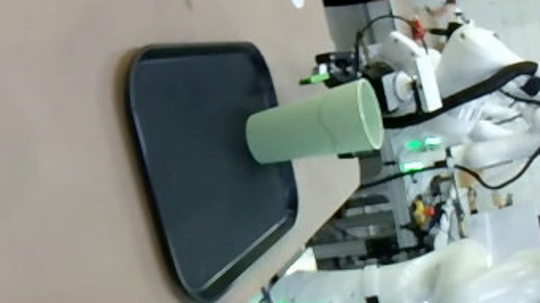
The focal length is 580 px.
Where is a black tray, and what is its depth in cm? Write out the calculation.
Pixel: (224, 207)
Opposite edges: (187, 44), (240, 273)
Apparent size = sqrt((240 - 187)^2 + (273 - 44)^2) = 235 px
Real size: about 26.2 cm
Depth = focal length * real size / apparent size = 580 * 26.2 / 235 = 64.7 cm
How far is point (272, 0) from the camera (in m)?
0.900
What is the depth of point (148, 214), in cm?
51.8
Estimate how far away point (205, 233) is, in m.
0.609
